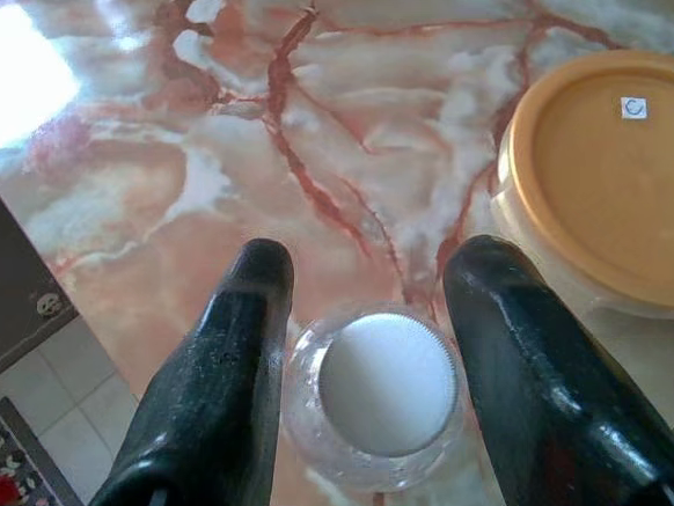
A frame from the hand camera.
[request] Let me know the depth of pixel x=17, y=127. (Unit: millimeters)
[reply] around 277 mm
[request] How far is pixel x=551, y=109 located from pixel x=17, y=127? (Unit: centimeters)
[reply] around 29.5 cm
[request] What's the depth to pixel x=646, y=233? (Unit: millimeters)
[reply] around 196 mm
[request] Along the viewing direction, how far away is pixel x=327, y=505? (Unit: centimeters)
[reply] around 19.9 cm
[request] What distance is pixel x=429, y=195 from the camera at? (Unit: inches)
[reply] around 10.1 in
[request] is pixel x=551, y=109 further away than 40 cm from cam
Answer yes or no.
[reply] no
